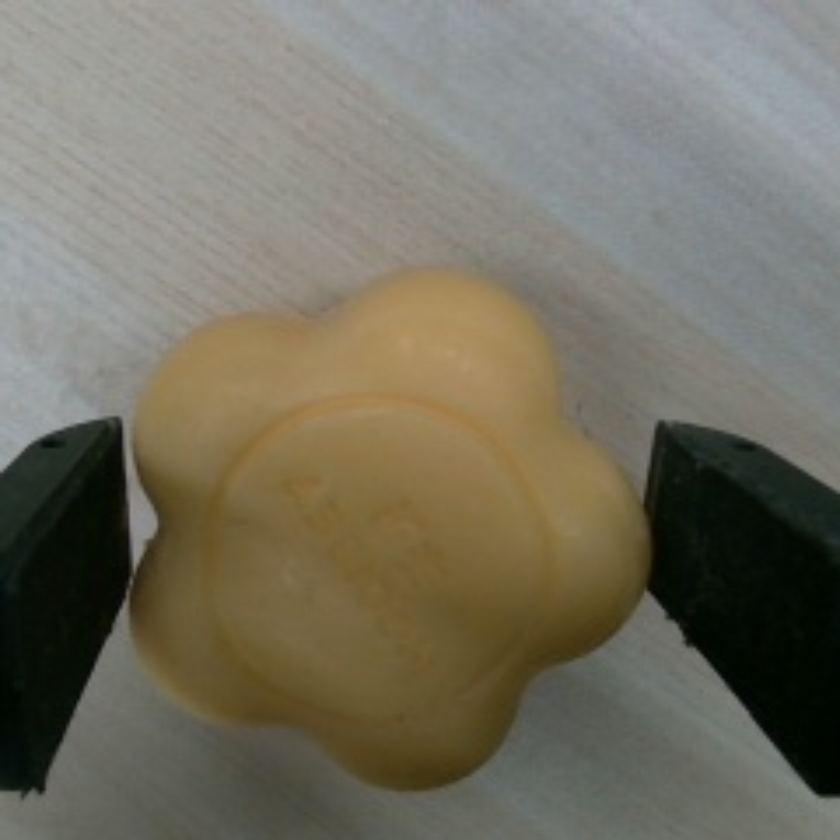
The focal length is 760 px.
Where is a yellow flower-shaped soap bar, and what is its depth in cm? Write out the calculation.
Location: (383, 540)
Opposite edges: (141, 656), (568, 423)
Apparent size = √((568 − 141)² + (656 − 423)²) = 486 px
Actual size ≈ 5.3 cm
Depth = focal length × actual size ÷ apparent size = 760 × 5.3 ÷ 486 = 8.3 cm
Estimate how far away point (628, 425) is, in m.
0.119
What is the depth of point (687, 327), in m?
0.116
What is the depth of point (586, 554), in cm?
7.9
